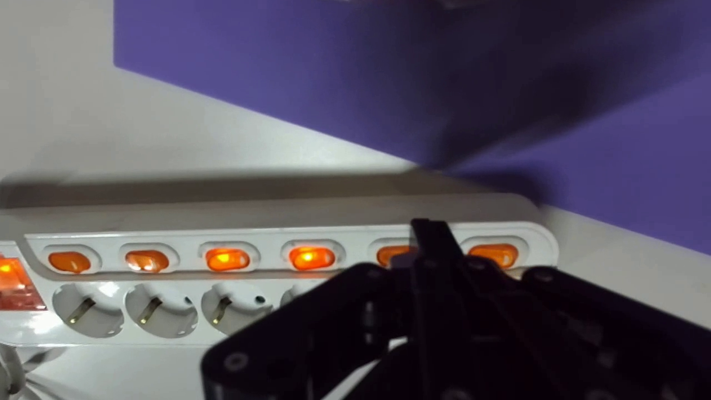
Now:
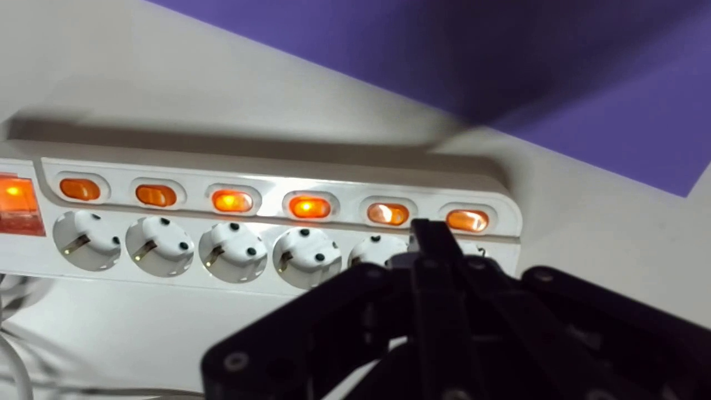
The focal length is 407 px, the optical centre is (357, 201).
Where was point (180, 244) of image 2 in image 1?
[185, 299]
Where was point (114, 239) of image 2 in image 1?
[116, 304]
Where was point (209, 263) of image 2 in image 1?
[216, 320]
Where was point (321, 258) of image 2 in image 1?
hidden
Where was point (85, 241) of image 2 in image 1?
[91, 304]
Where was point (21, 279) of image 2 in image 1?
hidden
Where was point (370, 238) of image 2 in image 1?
hidden
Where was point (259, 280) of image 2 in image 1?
hidden
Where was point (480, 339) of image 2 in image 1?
on the gripper
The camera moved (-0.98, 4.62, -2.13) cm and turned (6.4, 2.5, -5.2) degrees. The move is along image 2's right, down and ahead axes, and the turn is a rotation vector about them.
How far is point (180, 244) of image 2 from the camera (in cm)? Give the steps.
Match in image 1: (185, 299)
Lens distortion: small
With the camera's turn undone = (185, 299) rotated by (-6.4, -2.5, 5.2) degrees = (147, 333)
Shift in y = 333 − 244 = 89 px
Pixels from centre = 333 − 201 = 132 px
Depth = (focal length × move down − pixels from centre × move ahead) ÷ shift = (407 × 4.62 − 132 × (-2.13)) ÷ 89 = (1880.34 − (-281.16)) ÷ 89 = 2161.5 ÷ 89 = 24.3 cm
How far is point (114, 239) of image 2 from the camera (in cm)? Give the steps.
Match in image 1: (116, 304)
Lens distortion: small
With the camera's turn undone = (116, 304) rotated by (-6.4, -2.5, 5.2) degrees = (72, 333)
Shift in y = 333 − 239 = 94 px
Pixels from centre = 333 − 201 = 132 px
Depth = (focal length × move down − pixels from centre × move ahead) ÷ shift = (407 × 4.62 − 132 × (-2.13)) ÷ 94 = (1880.34 − (-281.16)) ÷ 94 = 2161.5 ÷ 94 = 23.0 cm
